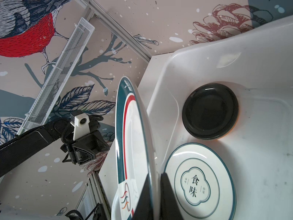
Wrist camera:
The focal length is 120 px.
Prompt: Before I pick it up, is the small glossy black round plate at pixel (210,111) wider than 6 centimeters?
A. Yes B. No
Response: A

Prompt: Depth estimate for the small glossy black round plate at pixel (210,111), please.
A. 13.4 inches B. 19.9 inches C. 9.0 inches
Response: A

